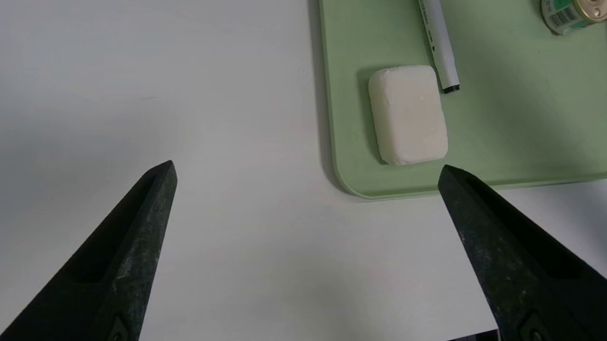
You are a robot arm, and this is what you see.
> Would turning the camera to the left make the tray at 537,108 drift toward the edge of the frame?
yes
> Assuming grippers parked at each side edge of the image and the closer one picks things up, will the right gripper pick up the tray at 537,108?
yes
